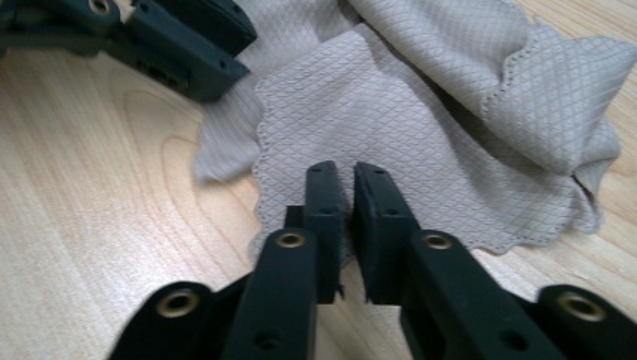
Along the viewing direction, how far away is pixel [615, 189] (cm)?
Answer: It's about 11.8 cm away.
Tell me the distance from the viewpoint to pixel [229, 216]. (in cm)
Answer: Approximately 11.2 cm.
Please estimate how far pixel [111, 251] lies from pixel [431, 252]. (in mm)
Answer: I'd say 100 mm.
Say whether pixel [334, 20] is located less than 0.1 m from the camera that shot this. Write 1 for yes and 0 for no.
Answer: 0
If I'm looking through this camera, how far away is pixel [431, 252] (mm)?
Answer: Close to 64 mm.
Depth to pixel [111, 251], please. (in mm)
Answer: It's roughly 106 mm from the lens.
